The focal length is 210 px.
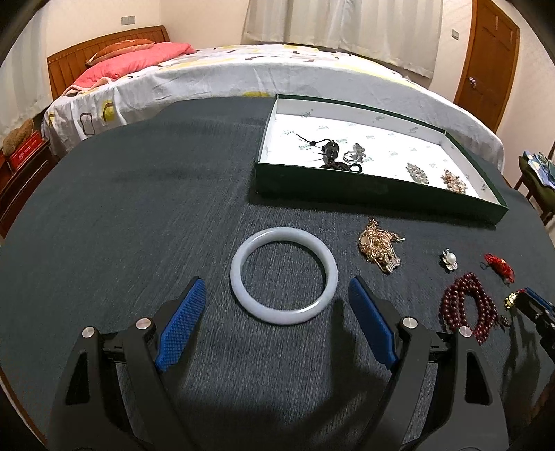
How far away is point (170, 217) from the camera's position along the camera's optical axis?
164 mm

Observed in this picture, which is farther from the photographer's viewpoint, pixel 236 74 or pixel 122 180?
pixel 236 74

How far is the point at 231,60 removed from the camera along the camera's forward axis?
474 mm

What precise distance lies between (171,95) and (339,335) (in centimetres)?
65.6

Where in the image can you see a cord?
(329,150)

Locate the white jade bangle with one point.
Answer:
[283,275]

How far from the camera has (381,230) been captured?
0.535 feet

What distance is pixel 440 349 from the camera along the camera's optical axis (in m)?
0.055

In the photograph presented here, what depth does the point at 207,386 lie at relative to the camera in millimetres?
88

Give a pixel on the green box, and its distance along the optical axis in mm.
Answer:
(346, 187), 166 mm

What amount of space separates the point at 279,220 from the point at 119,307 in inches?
5.45

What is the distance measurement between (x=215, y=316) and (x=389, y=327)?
95mm

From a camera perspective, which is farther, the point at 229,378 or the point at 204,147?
the point at 204,147

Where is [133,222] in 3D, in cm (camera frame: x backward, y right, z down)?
(-15.8, -12.7, -0.1)

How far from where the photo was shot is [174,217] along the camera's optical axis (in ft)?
0.539

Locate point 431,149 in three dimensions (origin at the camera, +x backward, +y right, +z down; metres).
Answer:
(-0.287, 0.270, -0.132)

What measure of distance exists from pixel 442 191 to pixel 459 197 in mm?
29

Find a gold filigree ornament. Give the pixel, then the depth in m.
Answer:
(380, 248), 0.148 m

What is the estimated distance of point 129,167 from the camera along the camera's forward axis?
21.1 cm

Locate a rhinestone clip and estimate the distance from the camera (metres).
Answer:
(416, 173), 0.218 metres

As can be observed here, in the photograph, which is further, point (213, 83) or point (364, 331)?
point (213, 83)

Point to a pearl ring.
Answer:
(354, 156)

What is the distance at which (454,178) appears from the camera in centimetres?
21.7
